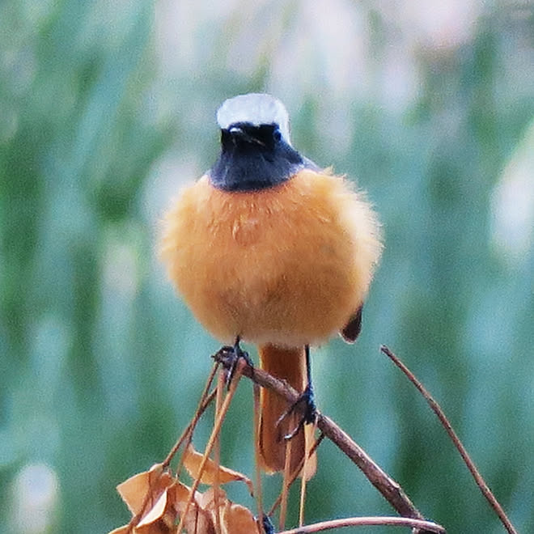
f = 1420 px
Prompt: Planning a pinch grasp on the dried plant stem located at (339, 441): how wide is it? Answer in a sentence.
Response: I'd say 0.5 centimetres.

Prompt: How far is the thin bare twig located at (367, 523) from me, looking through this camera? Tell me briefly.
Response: 40.9 centimetres or so.

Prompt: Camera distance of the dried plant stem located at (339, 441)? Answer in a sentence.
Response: The dried plant stem located at (339, 441) sits about 43.4 centimetres away.

